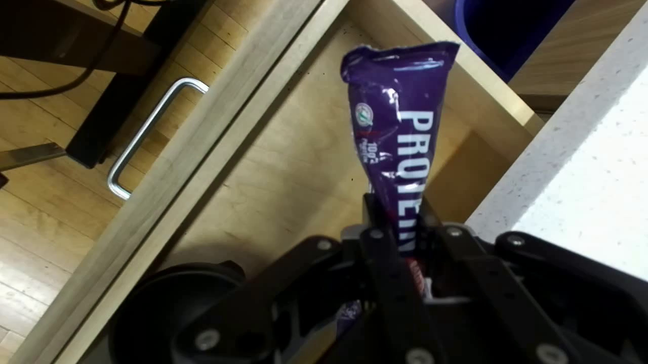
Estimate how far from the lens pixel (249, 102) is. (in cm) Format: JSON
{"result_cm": 22.2}
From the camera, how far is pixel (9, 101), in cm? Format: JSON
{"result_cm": 90.6}
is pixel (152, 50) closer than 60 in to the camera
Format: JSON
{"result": true}
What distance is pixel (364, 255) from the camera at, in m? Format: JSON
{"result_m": 0.112}
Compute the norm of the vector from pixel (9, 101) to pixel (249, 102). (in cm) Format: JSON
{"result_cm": 101.2}
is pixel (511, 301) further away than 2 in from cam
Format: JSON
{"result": true}
